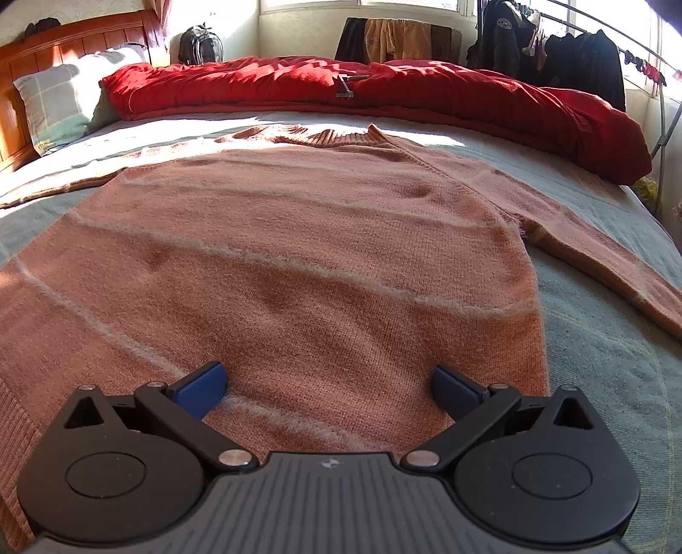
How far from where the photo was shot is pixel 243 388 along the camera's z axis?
0.133m

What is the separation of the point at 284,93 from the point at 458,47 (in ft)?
4.508

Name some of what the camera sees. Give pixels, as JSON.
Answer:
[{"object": "rack", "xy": [663, 135]}, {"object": "checked pillow", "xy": [60, 107]}]

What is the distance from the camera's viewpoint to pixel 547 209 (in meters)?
0.285

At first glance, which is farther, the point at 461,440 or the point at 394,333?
the point at 394,333

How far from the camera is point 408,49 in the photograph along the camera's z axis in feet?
4.099

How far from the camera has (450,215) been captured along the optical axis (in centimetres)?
24.2

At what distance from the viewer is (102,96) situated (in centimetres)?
81.9

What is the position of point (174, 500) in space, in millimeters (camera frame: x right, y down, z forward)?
(-28, 37, 42)

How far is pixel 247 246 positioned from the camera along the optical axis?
0.208 m

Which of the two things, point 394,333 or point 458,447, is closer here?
point 458,447

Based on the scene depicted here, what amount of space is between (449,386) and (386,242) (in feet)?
0.393

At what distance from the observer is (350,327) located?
158 millimetres

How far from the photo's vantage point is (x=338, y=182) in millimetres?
290

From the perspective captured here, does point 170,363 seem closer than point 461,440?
No

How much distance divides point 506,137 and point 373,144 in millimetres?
379

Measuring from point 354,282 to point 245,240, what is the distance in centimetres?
8.6

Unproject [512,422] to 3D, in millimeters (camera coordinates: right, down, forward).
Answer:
(54, 38, 77)
